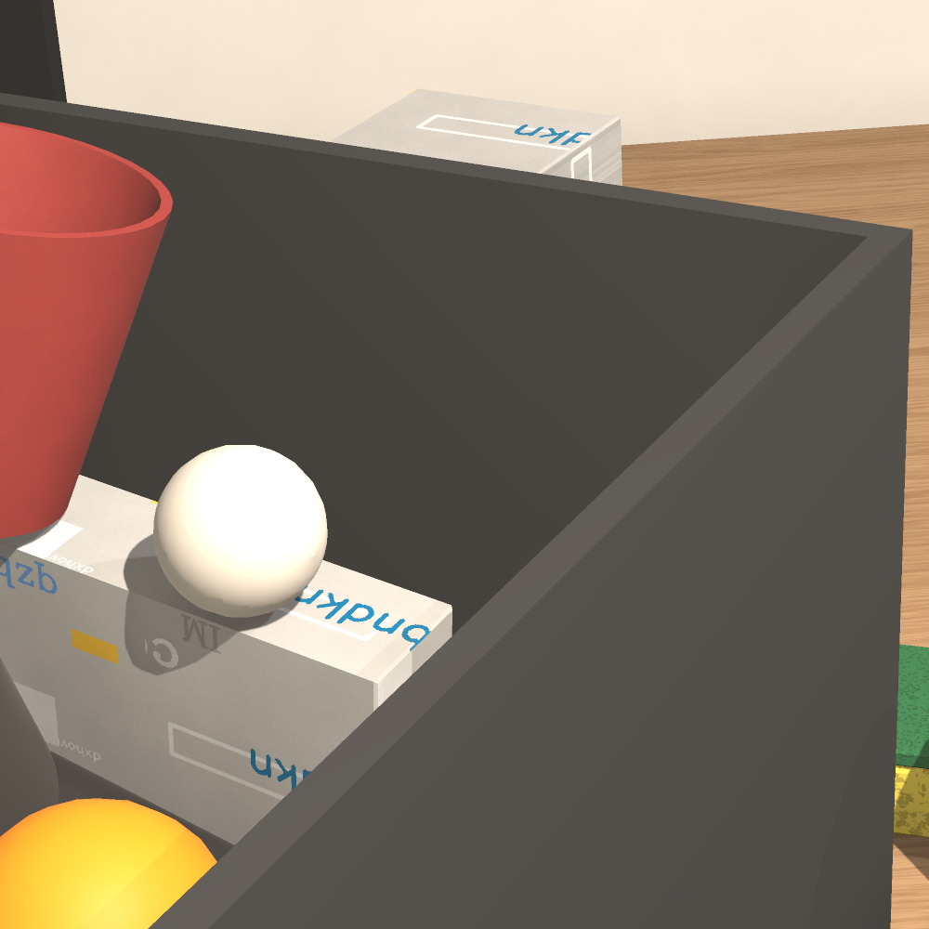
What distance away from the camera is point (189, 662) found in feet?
2.04

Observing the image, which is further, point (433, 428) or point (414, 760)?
point (433, 428)

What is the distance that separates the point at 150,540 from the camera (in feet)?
2.10

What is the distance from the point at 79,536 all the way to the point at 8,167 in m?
0.10

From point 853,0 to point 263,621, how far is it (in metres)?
0.76

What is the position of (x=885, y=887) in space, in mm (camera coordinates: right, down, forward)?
(120, 120, 698)

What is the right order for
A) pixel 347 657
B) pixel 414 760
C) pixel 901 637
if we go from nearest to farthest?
pixel 414 760, pixel 347 657, pixel 901 637

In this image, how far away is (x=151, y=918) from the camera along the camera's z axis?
0.53 metres

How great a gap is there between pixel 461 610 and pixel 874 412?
0.547ft

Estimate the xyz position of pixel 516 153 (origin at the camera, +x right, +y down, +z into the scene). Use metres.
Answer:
(0.015, -0.093, 0.735)

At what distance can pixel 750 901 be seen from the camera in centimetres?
59.8

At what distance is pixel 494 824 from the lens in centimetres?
46.2

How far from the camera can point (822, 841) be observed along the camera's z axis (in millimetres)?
639

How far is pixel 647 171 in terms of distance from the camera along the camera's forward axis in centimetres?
126.7

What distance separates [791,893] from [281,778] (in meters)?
0.13

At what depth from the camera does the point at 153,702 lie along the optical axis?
2.087 feet

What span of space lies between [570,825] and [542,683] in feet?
0.13

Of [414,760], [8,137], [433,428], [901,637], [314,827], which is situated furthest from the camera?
[901,637]

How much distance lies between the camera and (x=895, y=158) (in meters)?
1.26

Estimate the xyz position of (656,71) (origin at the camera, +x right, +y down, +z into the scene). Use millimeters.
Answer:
(100, -205, 1285)

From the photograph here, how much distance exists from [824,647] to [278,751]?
140 mm

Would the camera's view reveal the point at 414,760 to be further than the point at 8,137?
No
